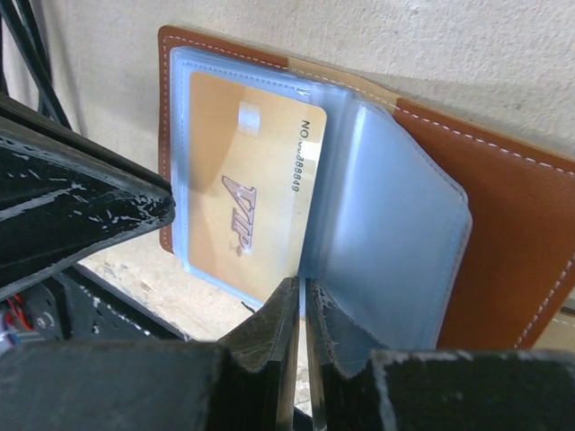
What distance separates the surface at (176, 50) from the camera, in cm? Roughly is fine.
Roughly 14 centimeters.
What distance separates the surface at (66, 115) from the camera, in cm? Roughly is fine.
Roughly 22 centimeters.
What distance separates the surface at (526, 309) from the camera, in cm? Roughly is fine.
Roughly 11 centimeters.
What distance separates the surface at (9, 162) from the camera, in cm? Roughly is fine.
Roughly 11 centimeters.
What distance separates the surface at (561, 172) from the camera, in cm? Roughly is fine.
Roughly 9 centimeters.
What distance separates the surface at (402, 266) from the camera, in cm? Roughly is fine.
Roughly 12 centimeters.
